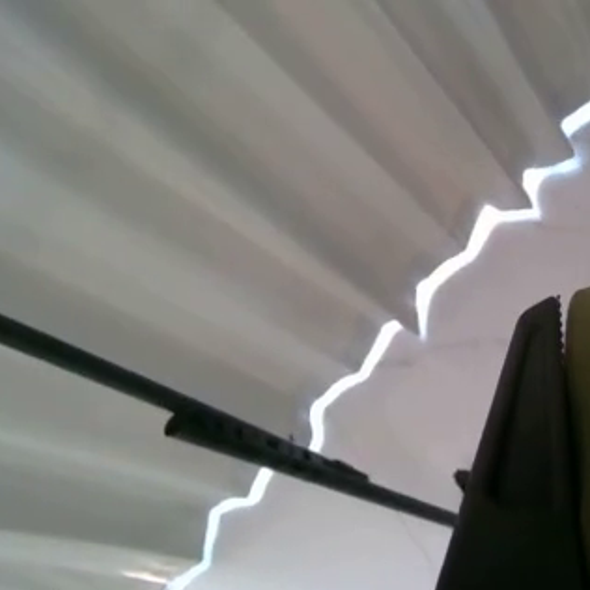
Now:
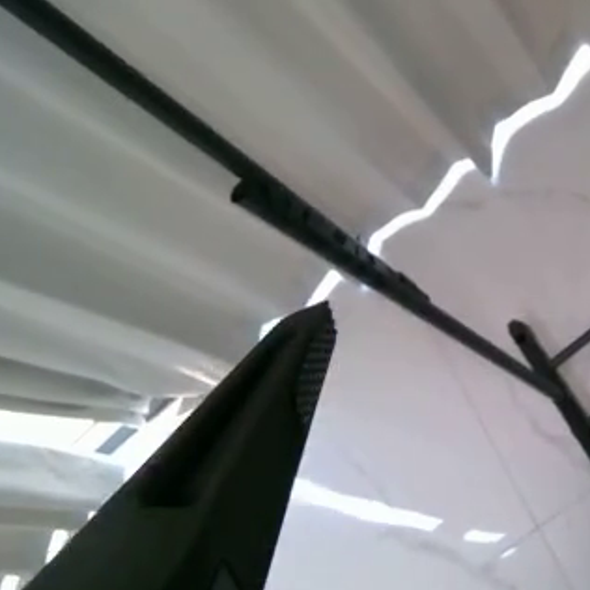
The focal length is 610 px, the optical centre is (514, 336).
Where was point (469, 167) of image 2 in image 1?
[397, 327]
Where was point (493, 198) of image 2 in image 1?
[425, 355]
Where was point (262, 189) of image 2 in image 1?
[194, 419]
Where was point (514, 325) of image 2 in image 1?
[459, 475]
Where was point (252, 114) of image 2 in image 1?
[184, 316]
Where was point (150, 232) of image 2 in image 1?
[87, 442]
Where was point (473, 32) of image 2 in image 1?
[384, 212]
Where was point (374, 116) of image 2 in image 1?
[301, 298]
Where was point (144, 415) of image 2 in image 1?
out of view
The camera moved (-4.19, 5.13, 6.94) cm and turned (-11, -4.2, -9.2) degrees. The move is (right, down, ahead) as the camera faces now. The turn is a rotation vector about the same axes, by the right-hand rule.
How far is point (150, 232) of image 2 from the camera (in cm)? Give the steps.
Same point in image 1: (87, 442)
Lens distortion: too large to triangulate
Depth ≈ 120.3 cm
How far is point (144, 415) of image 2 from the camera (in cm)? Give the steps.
Same point in image 1: out of view, so can't triangulate
Depth ≈ 159.1 cm
